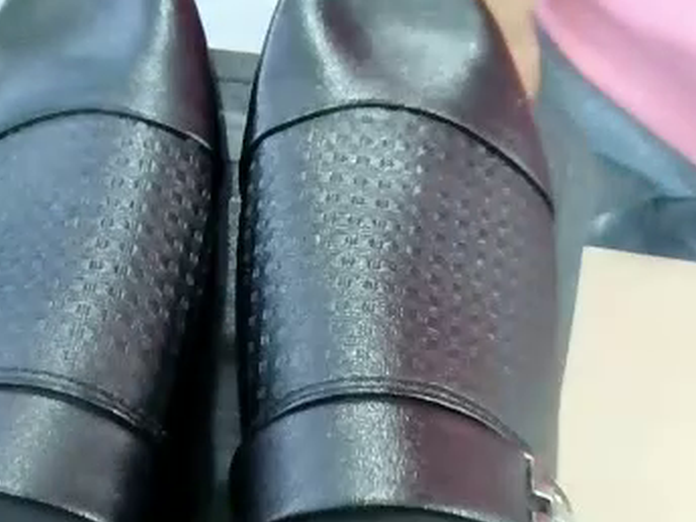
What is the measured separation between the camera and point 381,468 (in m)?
0.113

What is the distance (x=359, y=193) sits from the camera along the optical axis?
0.154m

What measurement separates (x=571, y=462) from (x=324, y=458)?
0.232 m

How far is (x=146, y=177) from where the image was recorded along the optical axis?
162 mm

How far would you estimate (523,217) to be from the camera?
0.162m

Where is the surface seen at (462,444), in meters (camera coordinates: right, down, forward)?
(0.019, 0.030, 0.118)

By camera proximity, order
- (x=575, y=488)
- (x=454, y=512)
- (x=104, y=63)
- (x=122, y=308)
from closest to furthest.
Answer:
(x=454, y=512)
(x=122, y=308)
(x=104, y=63)
(x=575, y=488)

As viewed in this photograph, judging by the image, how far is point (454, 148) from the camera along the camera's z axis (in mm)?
163

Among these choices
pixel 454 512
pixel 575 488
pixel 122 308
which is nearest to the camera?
pixel 454 512

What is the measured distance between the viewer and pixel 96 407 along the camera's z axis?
5.29 inches

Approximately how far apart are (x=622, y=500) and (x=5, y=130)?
29.3 cm

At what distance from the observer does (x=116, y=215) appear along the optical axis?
0.157 m

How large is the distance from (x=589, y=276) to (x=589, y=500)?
0.105m

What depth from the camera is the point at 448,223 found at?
0.493 feet

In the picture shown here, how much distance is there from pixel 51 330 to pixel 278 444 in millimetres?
56

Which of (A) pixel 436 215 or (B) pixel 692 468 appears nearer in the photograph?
(A) pixel 436 215

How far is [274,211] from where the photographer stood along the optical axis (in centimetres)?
16.0

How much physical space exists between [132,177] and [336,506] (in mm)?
90

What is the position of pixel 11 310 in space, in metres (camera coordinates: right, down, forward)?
(-0.071, 0.009, 0.144)

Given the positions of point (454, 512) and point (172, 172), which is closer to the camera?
point (454, 512)

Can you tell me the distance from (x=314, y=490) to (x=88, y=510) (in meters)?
0.039

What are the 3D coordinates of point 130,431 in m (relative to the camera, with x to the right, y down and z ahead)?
(-0.042, 0.032, 0.134)
